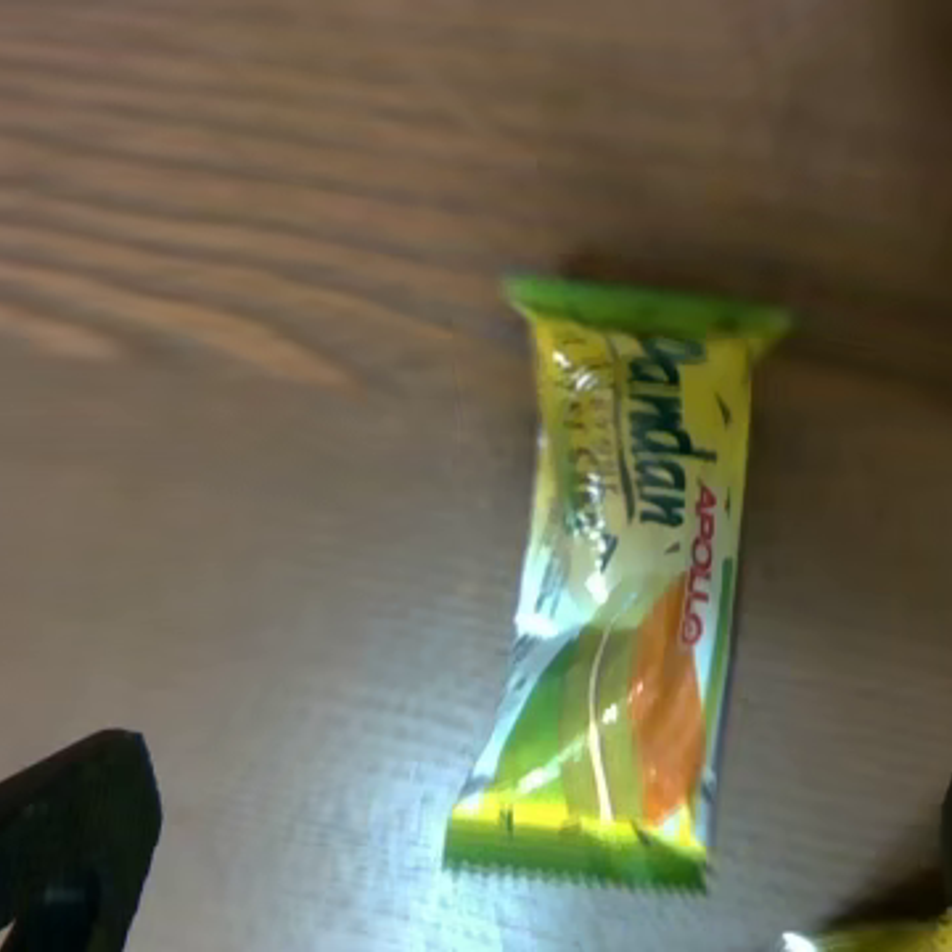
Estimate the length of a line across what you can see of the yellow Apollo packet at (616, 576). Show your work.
True size ≈ 11.9 cm
Edges: (582, 874), (649, 291)
Size in the image = √((649 − 582)² + (874 − 291)²) = 587 px
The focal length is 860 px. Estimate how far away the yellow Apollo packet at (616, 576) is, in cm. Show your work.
Distance = focal length × true size ÷ size in the image = 860 × 11.9 ÷ 587 = 17.4 cm
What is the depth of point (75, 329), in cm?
21.8
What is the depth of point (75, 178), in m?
0.22
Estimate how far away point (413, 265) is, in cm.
20.4
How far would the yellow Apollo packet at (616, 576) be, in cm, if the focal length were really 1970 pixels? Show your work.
Distance = focal length × true size ÷ size in the image = 1970 × 11.9 ÷ 587 = 39.9 cm
